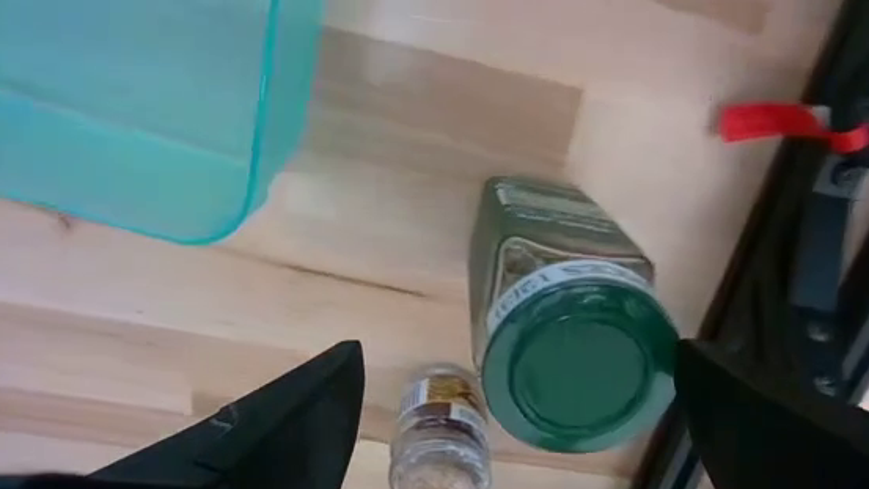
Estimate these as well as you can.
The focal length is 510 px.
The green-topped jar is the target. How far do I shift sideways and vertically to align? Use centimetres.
right 0.9 / up 0.5
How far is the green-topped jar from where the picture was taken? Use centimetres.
11.1
